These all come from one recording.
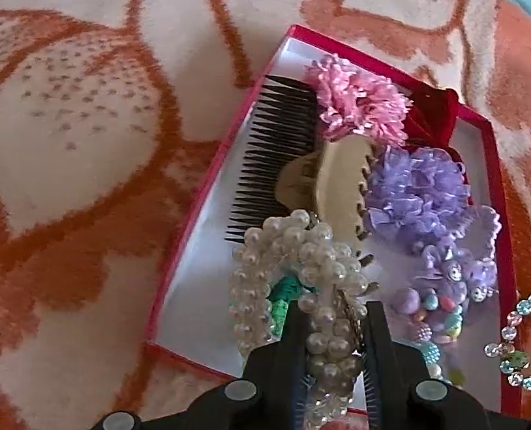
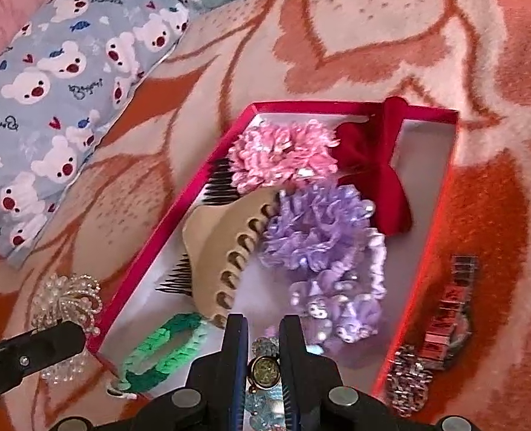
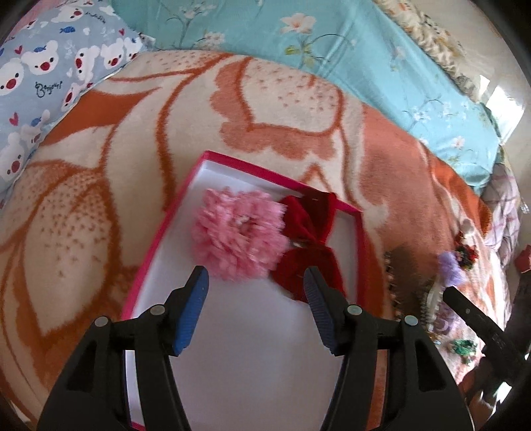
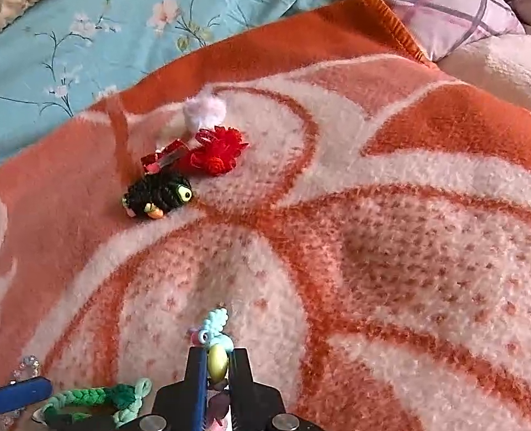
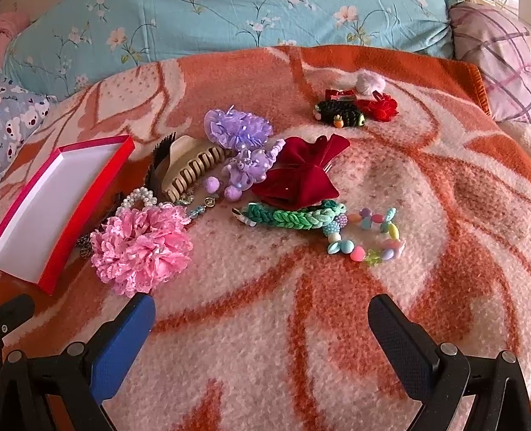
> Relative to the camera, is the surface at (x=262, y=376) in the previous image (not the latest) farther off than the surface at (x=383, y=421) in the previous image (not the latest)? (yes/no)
yes
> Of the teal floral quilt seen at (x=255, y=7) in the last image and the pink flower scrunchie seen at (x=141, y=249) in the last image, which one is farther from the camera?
the teal floral quilt
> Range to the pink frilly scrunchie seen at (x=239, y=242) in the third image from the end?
166 mm
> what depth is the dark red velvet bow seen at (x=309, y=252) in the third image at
201 mm
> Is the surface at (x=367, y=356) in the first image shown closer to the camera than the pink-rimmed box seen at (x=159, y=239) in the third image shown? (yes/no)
yes
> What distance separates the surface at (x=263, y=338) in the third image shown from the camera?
159 mm
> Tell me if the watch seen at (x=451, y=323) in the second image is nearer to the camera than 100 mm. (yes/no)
no
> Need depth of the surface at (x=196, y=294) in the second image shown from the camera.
248 mm
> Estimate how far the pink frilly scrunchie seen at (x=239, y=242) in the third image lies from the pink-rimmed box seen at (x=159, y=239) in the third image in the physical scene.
68 mm
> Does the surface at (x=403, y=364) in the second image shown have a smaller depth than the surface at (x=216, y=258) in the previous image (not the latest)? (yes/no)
yes
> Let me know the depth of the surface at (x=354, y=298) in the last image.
155 mm
